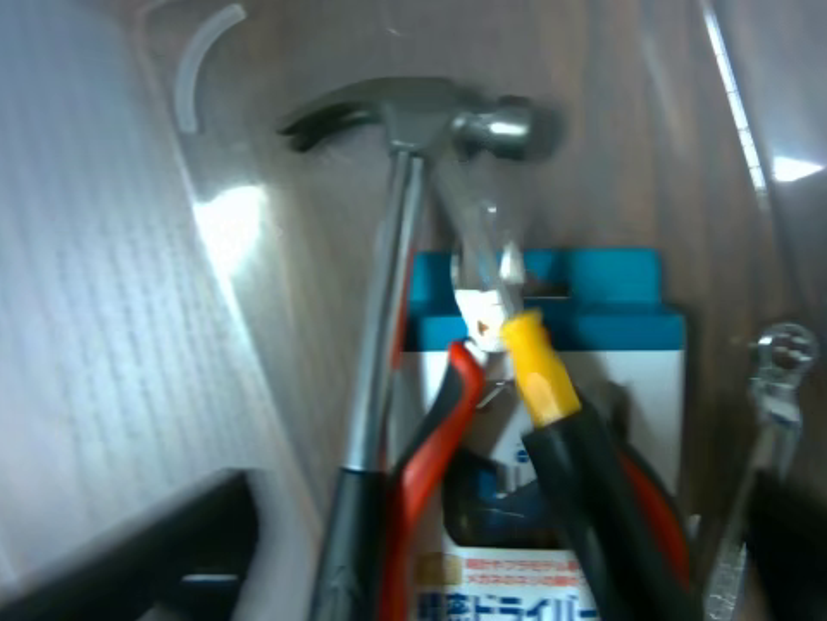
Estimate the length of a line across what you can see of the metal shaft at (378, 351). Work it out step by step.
Actual size ~ 8.2 cm
Opposite edges: (361, 469), (409, 154)
Size in the image = sqrt((409 - 361)**2 + (469 - 154)**2) = 319 px
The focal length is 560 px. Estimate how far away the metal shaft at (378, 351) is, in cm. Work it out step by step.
Distance = focal length * actual size / size in the image = 560 * 8.2 / 319 = 14.4 cm
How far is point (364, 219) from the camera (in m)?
0.17
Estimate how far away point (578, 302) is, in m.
0.15
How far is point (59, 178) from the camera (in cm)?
16.5
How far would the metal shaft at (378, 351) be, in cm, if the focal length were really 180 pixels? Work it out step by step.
Distance = focal length * actual size / size in the image = 180 * 8.2 / 319 = 4.6 cm
